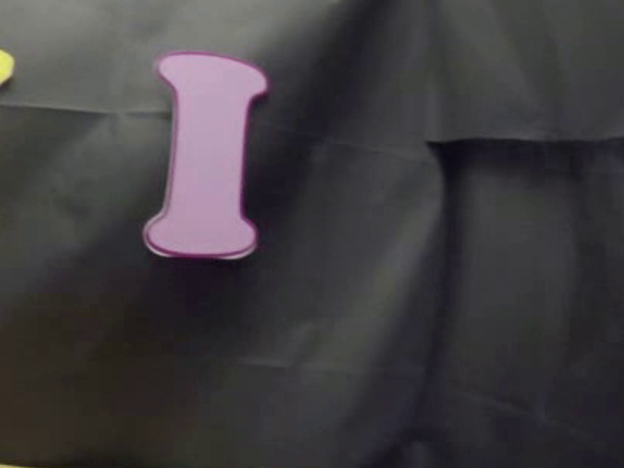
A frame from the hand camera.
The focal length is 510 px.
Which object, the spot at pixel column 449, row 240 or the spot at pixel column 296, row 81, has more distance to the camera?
I'd go with the spot at pixel column 449, row 240.

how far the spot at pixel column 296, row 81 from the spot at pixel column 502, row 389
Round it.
It comes to 60 cm.

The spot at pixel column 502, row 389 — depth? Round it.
About 73 cm.

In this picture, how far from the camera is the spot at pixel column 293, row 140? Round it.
I'd say 73 cm.

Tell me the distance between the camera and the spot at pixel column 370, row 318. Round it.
It's about 78 cm away.

